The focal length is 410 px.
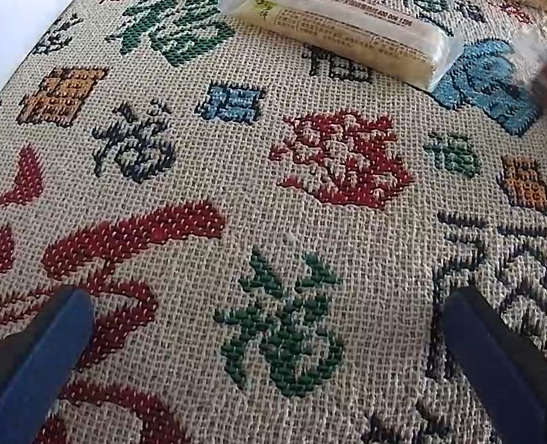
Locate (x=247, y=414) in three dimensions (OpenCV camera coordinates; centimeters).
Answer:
(-0.6, 5.1, 10.0)

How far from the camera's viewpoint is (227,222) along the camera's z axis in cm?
12.7

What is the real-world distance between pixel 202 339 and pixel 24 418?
0.177ft

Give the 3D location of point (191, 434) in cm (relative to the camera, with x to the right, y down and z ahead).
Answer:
(-2.1, 5.7, 9.7)

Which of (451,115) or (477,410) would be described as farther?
(451,115)

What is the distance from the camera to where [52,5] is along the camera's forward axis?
170mm

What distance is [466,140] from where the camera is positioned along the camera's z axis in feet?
0.476

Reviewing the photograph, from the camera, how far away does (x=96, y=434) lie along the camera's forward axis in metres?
0.095

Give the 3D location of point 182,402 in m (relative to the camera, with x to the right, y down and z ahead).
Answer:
(-0.024, 0.049, 0.101)

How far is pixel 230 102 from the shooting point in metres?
0.151

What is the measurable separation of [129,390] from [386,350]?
2.81 inches

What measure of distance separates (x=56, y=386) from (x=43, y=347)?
0.012 metres

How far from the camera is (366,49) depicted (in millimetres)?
156

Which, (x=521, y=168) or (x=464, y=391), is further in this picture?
(x=521, y=168)

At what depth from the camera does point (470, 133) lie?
0.147 m

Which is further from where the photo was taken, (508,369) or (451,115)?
(451,115)

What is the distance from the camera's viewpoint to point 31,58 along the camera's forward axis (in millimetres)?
165

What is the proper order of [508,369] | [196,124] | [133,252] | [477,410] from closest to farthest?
[508,369]
[477,410]
[133,252]
[196,124]

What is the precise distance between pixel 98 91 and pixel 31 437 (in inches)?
5.23

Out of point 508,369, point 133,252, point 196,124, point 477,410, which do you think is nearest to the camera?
point 508,369

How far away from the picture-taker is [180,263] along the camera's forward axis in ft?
0.394

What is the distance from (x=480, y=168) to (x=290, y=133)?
2.86 inches

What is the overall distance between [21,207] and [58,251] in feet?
0.083
